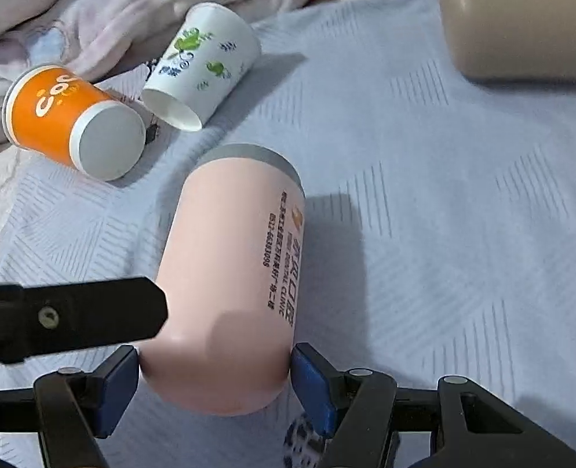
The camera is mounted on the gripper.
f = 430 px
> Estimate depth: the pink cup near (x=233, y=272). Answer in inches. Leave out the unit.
5.4
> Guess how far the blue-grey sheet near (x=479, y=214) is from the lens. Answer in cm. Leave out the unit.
20.8
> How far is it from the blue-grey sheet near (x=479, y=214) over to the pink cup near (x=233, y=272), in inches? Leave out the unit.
5.5
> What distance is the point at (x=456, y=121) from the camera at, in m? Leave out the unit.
0.246
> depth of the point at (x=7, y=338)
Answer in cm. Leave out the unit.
7.1
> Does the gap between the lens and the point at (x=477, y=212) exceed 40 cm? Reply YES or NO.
NO
